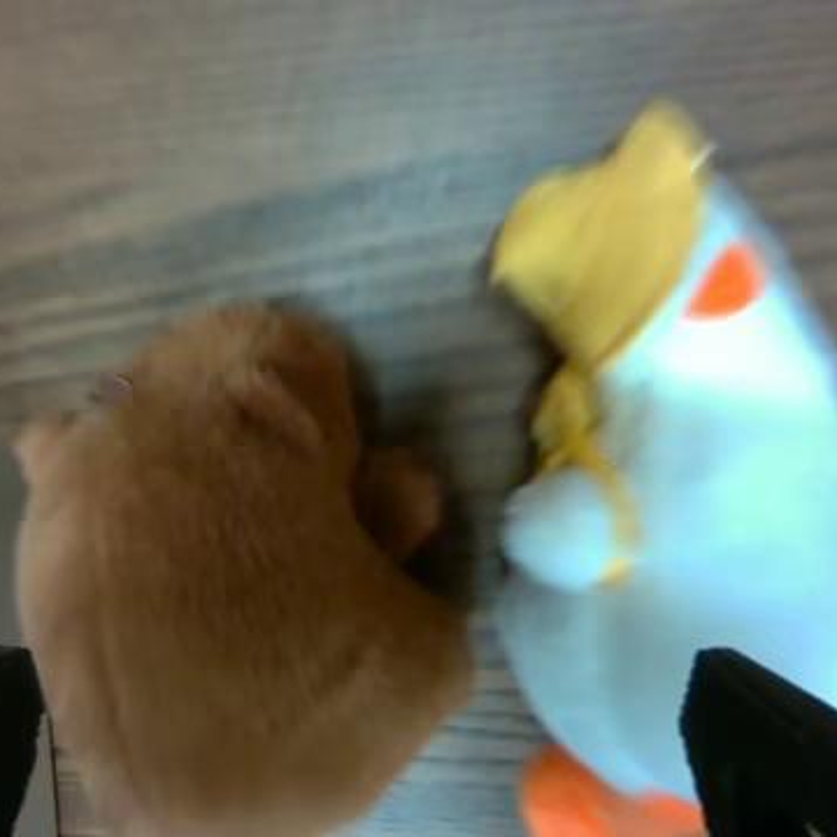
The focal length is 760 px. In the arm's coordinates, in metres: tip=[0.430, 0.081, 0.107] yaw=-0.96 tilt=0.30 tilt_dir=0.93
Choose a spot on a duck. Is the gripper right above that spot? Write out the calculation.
Duck: at (705, 526)
Going straight down, the gripper lands at: (386, 506)
Offset right in the picture ~ 0.058 m
Offset up in the picture ~ 0.010 m (as if seen from straight overhead; perspective puts the point's pixel below the landing spot)
Picture right, in the arm's axes = (cos(yaw), sin(yaw)) = (cos(-0.96), sin(-0.96)) = (0.574, -0.819)
Picture up, in the arm's axes = (-sin(yaw), cos(yaw)) = (0.819, 0.574)
Move = offset right * picture right + offset up * picture up = 0.058 * (0.574, -0.819) + 0.010 * (0.819, 0.574) = (0.041, -0.042) m
Goal = tip + move = (0.430, 0.081) + (0.041, -0.042) = (0.471, 0.039) m
Length of the move = sqrt(0.041**2 + (-0.042)**2) = 0.059 m
Lined up (within 0.02 m)? 0.059 >= 0.02, so no
